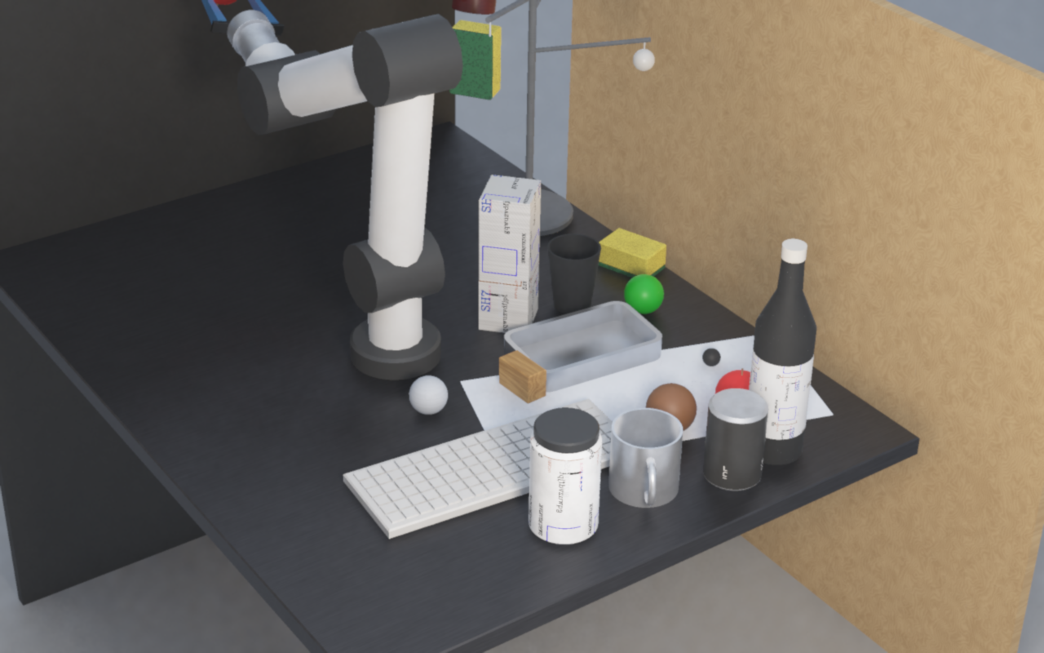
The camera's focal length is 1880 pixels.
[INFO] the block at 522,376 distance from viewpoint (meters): 2.49
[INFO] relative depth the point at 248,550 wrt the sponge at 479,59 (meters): -0.39
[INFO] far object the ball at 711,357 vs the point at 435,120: point at 435,120
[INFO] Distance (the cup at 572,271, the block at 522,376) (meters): 0.23
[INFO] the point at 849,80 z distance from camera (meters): 2.77
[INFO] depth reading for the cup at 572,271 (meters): 2.65
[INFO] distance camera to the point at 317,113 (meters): 2.55
